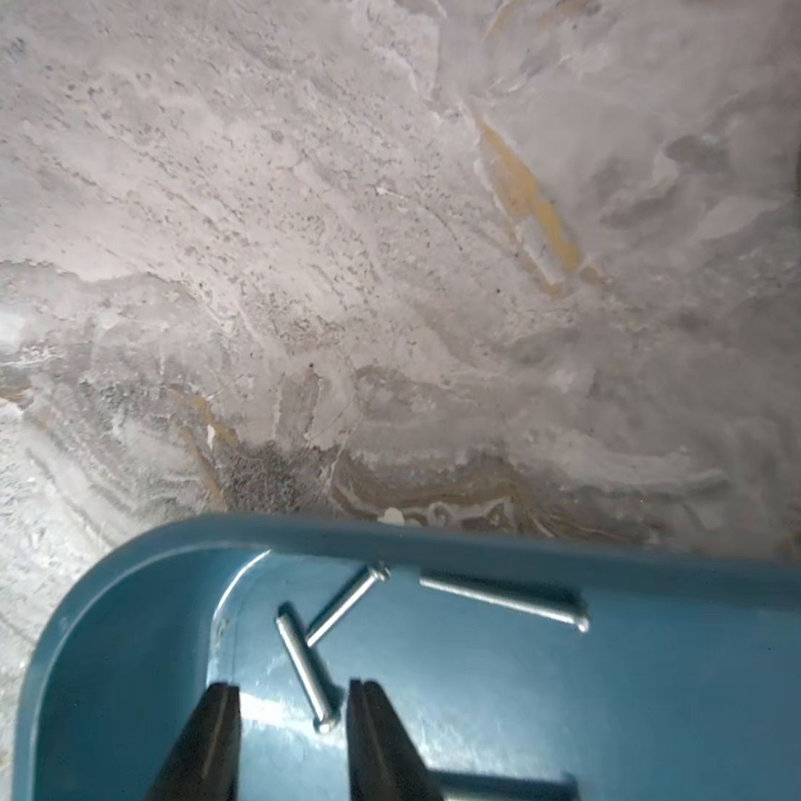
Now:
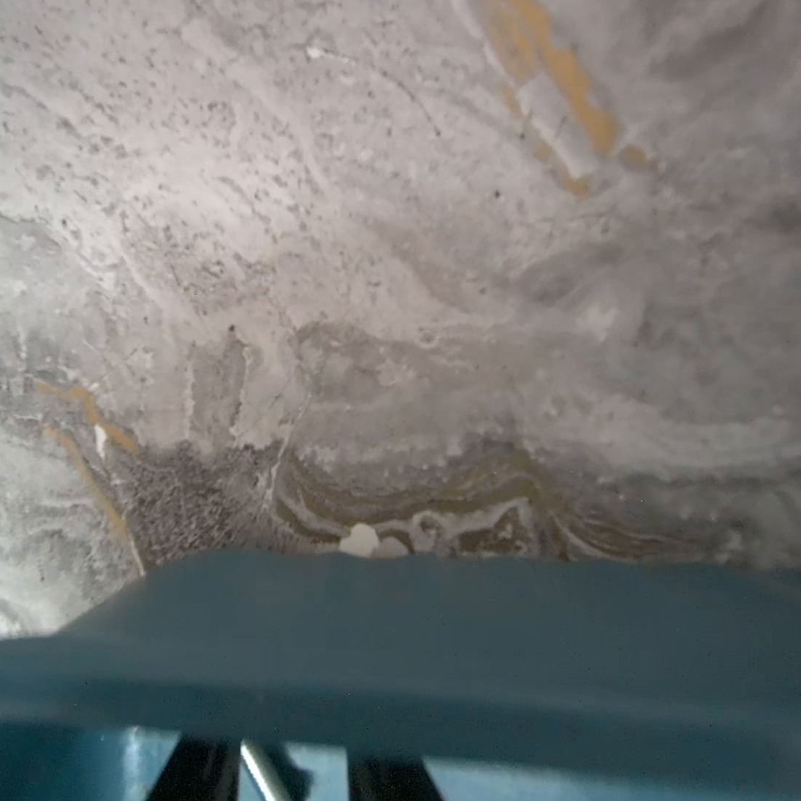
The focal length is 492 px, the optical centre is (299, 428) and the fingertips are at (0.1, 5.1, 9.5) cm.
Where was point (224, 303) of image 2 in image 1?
[307, 348]
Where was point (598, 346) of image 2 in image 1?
[562, 396]
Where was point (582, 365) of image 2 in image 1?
[551, 408]
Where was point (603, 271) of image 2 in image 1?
[567, 347]
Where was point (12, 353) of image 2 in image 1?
[154, 370]
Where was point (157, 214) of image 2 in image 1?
[266, 285]
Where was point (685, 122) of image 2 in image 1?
[623, 255]
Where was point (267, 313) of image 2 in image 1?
[337, 357]
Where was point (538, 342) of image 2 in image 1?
[521, 390]
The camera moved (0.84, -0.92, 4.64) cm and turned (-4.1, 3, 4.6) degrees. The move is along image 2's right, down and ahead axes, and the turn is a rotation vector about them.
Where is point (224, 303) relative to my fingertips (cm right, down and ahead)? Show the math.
In image 1: (307, 348)
Lens distortion: small
Without the rotation = (307, 348) rotated by (4.1, -3, -4.6) degrees = (273, 312)
Shift in x = 273 - 224 = 49 px
Pixels from centre = 273 - 299 = -26 px
Depth = (focal length × move right - pixels from centre × move ahead) / shift = (492 × 0.84 - (-26) × 4.64) / 49 = (413.28 - (-120.64)) / 49 = 533.92 / 49 = 10.9 cm
Right of the camera ≈ -1.7 cm
Down from the camera ≈ -2.6 cm
Offset = (right, down, depth) - fingertips = (-1.7, -2.6, 10.9) - (0.1, 5.1, 9.5) = (-1.8, -7.7, 1.4) cm
Would closing now pinch that exact spot? no
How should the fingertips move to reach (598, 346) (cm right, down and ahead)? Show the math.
In image 1: (562, 396)
Lens distortion: small
Without the rotation = (562, 396) rotated by (4.1, -3, -4.6) degrees = (527, 342)
Shift in x = 527 - 598 = -71 px
Pixels from centre = 527 - 299 = 228 px
Depth = (focal length × move right - pixels from centre × move ahead) / shift = (492 × 0.84 - 228 × 4.64) / (-71) = (413.28 - 1057.92) / (-71) = -644.64 / (-71) = 9.1 cm
Right of the camera = (x - centre x) × depth / focal length = (598 - 299) × 9.1 / 492 = 5.5 cm
Down from the camera = (y - centre y) × depth / focal length = (346 - 428) × 9.1 / 492 = -1.5 cm
Offset = (right, down, depth) - fingertips = (5.5, -1.5, 9.1) - (0.1, 5.1, 9.5) = (5.4, -6.6, -0.4) cm
Would closing now pinch that exact spot? no
